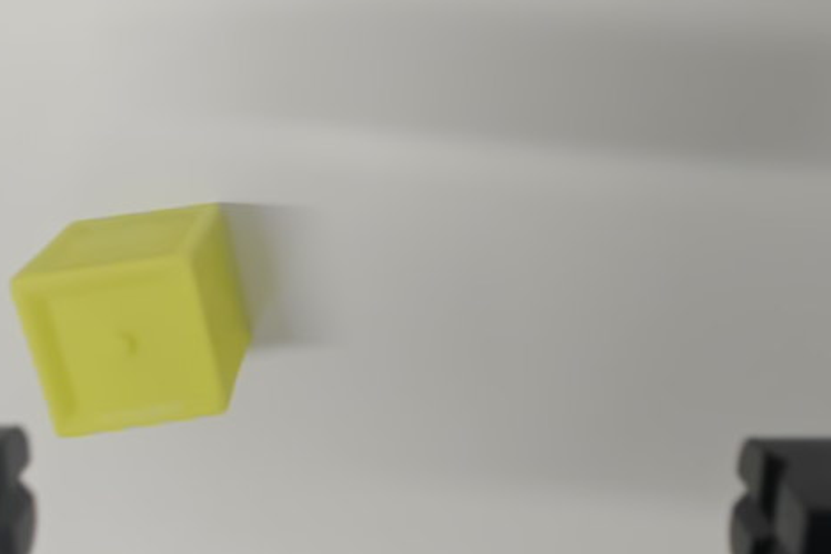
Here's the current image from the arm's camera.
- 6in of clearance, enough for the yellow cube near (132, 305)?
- Yep.
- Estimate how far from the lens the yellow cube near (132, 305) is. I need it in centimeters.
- It's 27.4cm away.
